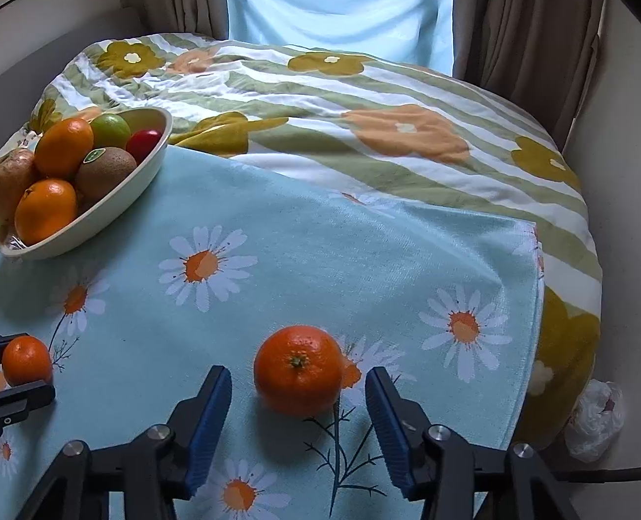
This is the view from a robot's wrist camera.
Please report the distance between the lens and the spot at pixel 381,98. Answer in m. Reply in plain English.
0.695 meters or so.
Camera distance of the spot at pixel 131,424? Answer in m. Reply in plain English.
The depth is 0.111 meters.
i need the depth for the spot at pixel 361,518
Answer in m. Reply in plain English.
Around 0.092 meters.
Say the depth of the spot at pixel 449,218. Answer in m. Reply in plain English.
Estimated at 0.207 meters.
